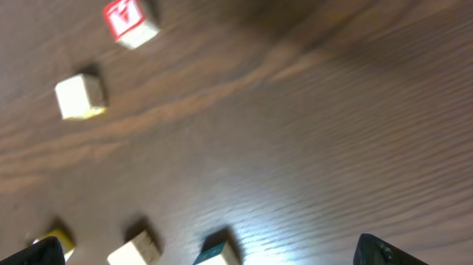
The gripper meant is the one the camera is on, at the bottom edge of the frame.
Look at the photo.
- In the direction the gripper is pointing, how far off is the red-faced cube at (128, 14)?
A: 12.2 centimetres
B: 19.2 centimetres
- B
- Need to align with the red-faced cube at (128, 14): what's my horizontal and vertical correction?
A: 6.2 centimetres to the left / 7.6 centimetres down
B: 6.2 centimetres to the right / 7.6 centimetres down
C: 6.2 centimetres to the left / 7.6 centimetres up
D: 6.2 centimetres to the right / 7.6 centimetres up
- C
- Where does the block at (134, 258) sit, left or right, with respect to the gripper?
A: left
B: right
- A
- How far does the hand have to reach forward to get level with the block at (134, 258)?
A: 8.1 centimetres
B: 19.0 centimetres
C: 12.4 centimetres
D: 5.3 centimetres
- C
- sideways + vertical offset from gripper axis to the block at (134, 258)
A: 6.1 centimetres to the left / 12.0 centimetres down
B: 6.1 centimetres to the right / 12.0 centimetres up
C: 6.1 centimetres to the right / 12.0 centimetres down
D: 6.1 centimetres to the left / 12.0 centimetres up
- A
